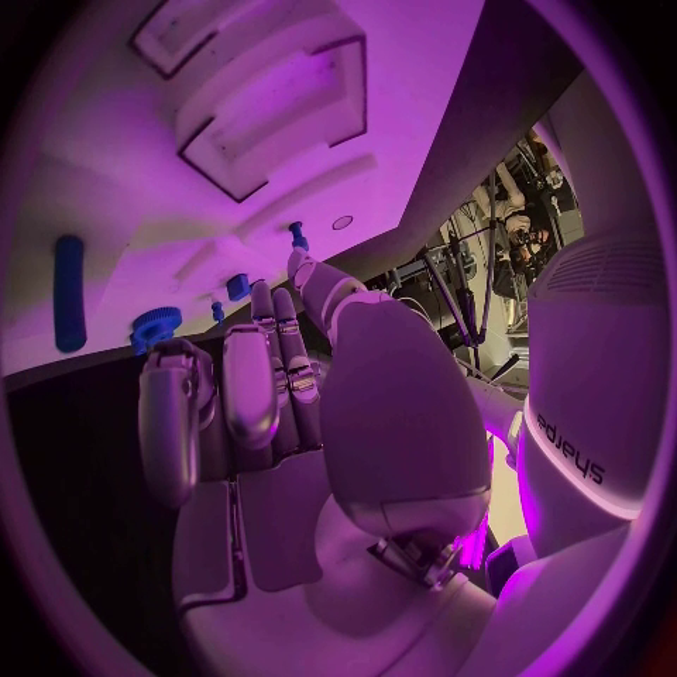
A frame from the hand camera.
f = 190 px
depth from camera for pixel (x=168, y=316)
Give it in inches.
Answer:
Estimated at 6.4in.
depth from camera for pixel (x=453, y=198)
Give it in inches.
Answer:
Estimated at 8.8in.
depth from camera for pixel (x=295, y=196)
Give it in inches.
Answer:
Estimated at 4.6in.
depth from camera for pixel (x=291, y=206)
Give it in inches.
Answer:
Estimated at 4.8in.
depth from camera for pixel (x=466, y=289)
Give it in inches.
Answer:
Estimated at 23.8in.
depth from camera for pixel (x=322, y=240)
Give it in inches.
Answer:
Estimated at 7.9in.
